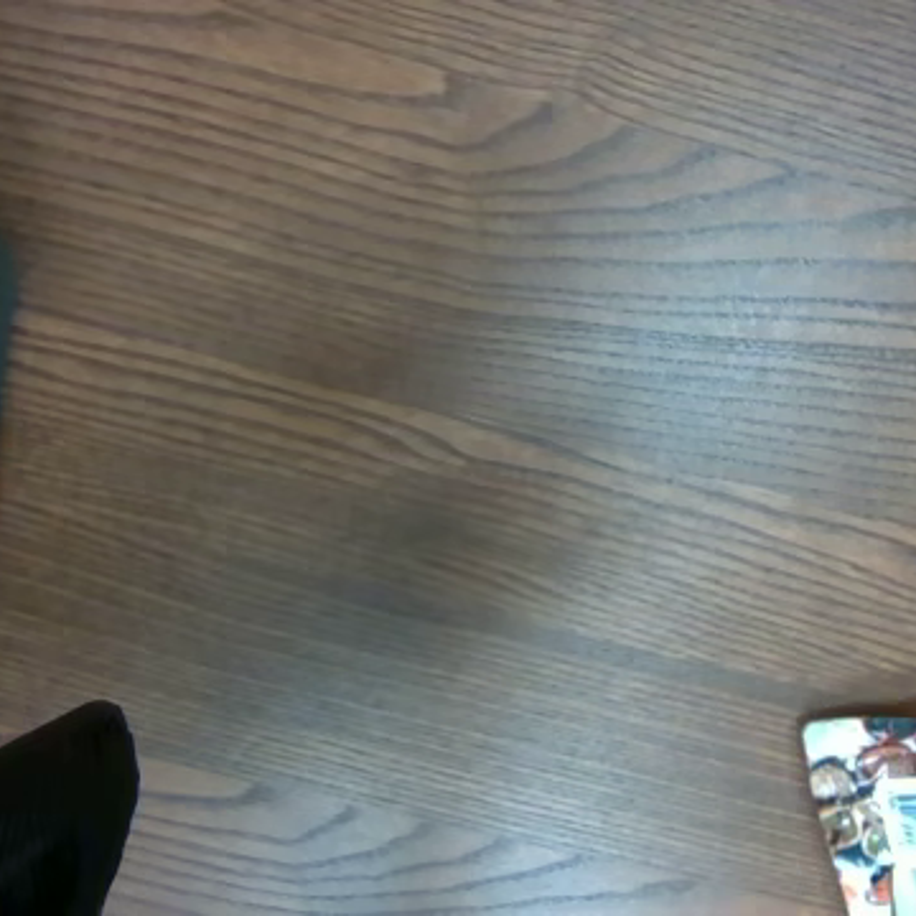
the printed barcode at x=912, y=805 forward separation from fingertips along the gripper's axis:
17.3 centimeters
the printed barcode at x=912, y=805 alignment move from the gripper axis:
right 14.8 centimeters, down 20.6 centimeters
